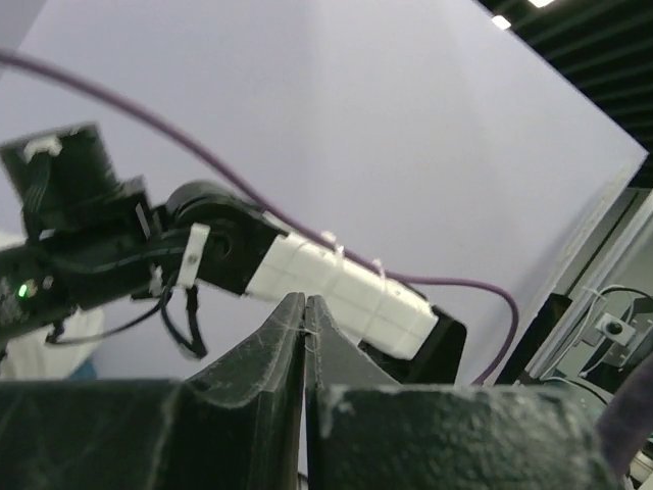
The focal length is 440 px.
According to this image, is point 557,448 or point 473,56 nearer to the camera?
point 557,448

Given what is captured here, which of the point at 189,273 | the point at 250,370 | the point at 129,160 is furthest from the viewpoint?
the point at 129,160

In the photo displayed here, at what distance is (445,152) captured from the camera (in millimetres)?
831

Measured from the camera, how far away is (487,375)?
2.986 feet

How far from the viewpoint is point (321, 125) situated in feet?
2.57

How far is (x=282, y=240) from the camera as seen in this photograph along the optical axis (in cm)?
31.1

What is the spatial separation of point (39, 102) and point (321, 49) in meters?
0.47

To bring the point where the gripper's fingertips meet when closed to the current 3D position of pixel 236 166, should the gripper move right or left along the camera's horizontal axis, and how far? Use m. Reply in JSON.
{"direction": "left", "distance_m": 0.150}

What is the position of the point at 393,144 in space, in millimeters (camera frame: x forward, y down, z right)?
(811, -183, 122)

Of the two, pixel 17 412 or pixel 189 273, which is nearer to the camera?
pixel 17 412

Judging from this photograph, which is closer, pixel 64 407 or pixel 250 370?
pixel 64 407

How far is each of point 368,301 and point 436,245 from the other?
1.728 feet

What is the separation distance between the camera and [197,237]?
0.27m

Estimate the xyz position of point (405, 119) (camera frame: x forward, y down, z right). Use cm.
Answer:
(80.7, -22.7, 14.4)

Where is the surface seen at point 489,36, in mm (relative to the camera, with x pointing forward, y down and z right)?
(805, -379, 296)

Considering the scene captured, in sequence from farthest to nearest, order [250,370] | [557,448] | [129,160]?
1. [129,160]
2. [250,370]
3. [557,448]

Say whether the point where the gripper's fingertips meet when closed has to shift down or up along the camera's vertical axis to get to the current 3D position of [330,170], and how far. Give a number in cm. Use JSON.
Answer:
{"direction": "up", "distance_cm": 15.2}

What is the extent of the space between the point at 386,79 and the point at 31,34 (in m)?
0.58

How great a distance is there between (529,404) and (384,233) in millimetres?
812

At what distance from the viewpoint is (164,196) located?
29.82 inches

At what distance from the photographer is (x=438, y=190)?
84.2 cm

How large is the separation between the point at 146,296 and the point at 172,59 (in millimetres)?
559

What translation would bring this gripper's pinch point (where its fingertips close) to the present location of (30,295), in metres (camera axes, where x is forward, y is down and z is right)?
(0.109, 0.011, -0.170)

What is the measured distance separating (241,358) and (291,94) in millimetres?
734

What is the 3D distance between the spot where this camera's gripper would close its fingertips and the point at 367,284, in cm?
21.7

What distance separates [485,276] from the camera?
89.2 cm

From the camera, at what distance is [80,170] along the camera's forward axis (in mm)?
251
